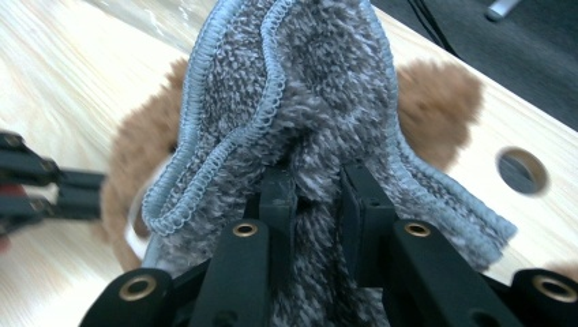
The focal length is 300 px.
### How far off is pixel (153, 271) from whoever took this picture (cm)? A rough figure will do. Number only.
6

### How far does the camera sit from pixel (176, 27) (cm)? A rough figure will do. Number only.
32

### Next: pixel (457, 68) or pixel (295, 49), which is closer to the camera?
pixel (295, 49)

